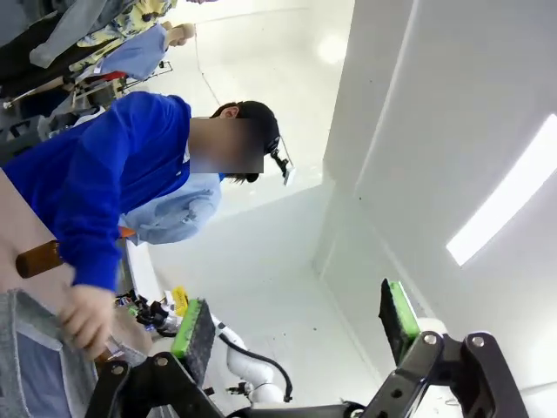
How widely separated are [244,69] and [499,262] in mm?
3049

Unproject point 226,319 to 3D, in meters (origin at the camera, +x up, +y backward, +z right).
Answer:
(-1.358, -3.893, -0.688)

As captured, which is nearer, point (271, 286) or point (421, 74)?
point (421, 74)

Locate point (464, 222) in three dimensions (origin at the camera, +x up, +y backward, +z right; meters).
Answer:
(-0.048, -1.656, 1.102)

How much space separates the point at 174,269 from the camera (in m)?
3.02

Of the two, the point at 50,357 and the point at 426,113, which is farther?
the point at 426,113

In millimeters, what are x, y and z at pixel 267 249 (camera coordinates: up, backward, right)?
(-384, -3439, -133)

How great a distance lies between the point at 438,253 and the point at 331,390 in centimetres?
246.8

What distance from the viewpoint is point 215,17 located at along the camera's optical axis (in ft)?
8.90

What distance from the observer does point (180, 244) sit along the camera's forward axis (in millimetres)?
2757

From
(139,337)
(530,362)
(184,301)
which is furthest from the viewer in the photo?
(184,301)

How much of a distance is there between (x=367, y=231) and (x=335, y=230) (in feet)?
2.06

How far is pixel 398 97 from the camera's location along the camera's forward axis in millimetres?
1812

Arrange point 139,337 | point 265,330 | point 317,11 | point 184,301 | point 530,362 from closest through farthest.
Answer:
point 139,337, point 530,362, point 184,301, point 317,11, point 265,330

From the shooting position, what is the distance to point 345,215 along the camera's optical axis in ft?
9.84

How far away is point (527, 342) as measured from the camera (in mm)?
1333

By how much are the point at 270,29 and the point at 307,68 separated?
0.65 m

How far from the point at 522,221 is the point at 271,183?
1.93 metres

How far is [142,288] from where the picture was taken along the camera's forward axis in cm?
157.4

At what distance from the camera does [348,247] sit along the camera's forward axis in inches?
126.22

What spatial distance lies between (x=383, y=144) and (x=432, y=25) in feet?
3.17

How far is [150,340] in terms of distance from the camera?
1.30 m

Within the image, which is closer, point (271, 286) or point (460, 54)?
point (460, 54)
